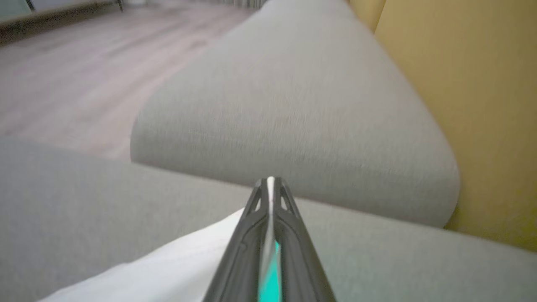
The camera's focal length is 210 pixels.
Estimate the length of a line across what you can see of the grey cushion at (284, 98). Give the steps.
True size ≈ 51.2 cm
Opposite edges: (174, 75), (442, 133)
Apparent size = √((442 - 174)² + (133 - 75)²) = 274 px
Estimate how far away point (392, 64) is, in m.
0.572
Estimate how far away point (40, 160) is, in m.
0.203
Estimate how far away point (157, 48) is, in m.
1.430
